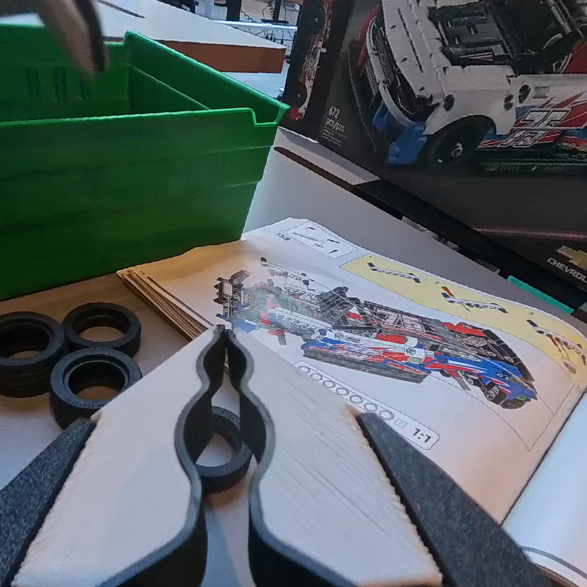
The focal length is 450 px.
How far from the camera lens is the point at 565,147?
0.46m

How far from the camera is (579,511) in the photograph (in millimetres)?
189

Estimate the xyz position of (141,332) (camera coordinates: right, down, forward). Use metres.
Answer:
(-0.095, 0.025, 0.263)

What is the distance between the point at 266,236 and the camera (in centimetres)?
38.3

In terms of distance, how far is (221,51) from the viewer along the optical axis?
0.67 metres

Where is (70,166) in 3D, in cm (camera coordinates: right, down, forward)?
(-12.0, -6.5, 23.8)

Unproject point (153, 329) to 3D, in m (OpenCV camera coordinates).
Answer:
(-0.088, 0.024, 0.268)

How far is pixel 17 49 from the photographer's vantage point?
36.9 cm

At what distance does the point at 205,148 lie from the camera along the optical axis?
29.8 centimetres

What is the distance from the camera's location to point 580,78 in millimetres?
443

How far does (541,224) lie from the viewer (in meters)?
0.47

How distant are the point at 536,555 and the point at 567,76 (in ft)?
1.34

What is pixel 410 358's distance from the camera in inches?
10.24

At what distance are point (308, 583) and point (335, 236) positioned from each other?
36.6 centimetres
